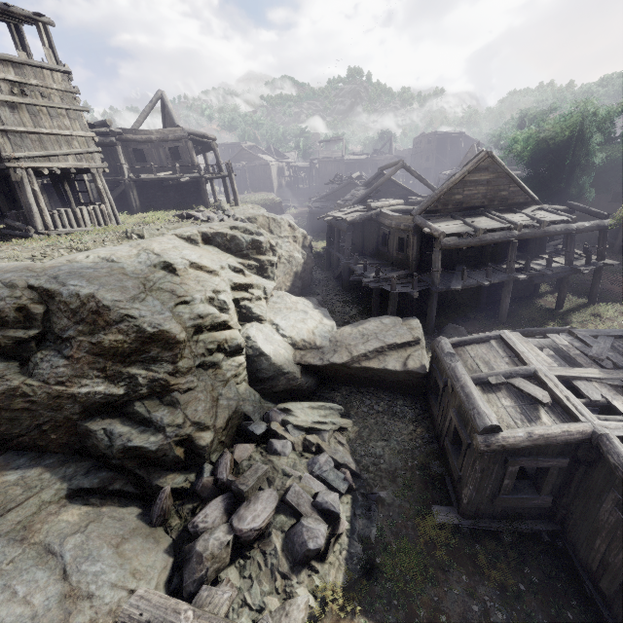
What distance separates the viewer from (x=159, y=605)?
3.37m

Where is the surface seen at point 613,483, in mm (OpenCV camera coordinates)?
(6311, 3587, 6504)

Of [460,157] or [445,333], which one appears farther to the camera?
[460,157]

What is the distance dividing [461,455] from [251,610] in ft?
20.1

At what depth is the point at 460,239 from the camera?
1576 cm

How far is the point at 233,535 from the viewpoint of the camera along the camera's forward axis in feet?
23.3

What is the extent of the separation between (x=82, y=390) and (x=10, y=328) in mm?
2242

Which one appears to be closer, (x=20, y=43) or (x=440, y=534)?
(x=440, y=534)

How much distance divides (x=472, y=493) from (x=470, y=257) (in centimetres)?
1440

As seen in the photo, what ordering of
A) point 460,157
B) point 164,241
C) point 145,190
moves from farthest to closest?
point 460,157
point 145,190
point 164,241

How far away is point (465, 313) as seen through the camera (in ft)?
61.5

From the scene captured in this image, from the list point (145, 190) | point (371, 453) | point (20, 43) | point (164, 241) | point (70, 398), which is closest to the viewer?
point (70, 398)

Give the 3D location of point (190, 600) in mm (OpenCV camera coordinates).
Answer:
(-2532, 6030, 6508)

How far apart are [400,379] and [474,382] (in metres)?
3.39

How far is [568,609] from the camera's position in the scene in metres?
6.70

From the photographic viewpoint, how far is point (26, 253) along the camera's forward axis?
10.6 m

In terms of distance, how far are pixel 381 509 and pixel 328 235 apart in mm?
20604

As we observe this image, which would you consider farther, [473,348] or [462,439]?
[473,348]

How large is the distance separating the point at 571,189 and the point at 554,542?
2766 cm

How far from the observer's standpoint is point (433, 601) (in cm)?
693

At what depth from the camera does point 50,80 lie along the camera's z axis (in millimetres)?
13133

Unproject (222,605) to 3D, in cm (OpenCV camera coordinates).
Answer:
(-98, 323, 342)

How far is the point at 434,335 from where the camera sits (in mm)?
16875
